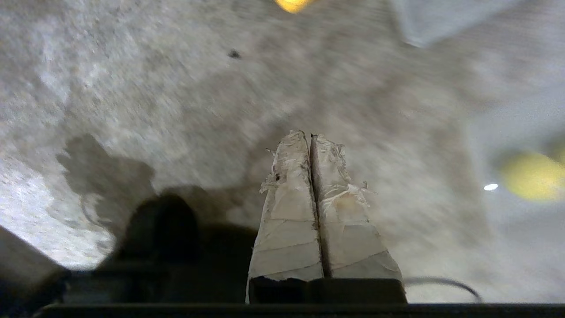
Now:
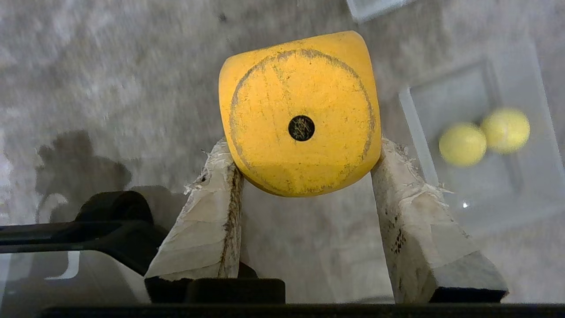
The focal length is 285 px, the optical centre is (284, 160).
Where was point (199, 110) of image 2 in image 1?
[228, 153]
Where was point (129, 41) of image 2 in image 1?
[133, 92]
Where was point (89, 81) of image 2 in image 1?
[106, 135]
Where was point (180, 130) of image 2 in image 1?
[213, 173]
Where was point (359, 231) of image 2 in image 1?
[404, 241]
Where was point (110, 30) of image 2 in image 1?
[107, 82]
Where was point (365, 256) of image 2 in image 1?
[408, 258]
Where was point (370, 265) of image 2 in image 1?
[413, 264]
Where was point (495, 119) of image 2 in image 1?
out of view
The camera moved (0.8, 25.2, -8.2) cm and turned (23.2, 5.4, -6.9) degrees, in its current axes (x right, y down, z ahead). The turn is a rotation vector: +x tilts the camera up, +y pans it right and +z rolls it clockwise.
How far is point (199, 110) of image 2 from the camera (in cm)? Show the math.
Match in image 1: (228, 153)
Lens distortion: small
Without the rotation = (228, 153) rotated by (-23.2, -5.4, 6.9) degrees = (188, 266)
Shift in y = 266 - 110 = 156 px
Pixels from centre = 266 - 160 = 106 px
Depth = (focal length * move down - pixels from centre * move ahead) / shift = (285 * 25.2 - 106 * (-8.2)) / 156 = (7182 - (-869.2)) / 156 = 8051.2 / 156 = 51.6 cm
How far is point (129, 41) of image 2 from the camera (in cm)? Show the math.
Match in image 1: (133, 92)
Lens distortion: small
Without the rotation = (133, 92) rotated by (-23.2, -5.4, 6.9) degrees = (104, 188)
Shift in y = 188 - 41 = 147 px
Pixels from centre = 188 - 160 = 28 px
Depth = (focal length * move down - pixels from centre * move ahead) / shift = (285 * 25.2 - 28 * (-8.2)) / 147 = (7182 - (-229.6)) / 147 = 7411.6 / 147 = 50.4 cm
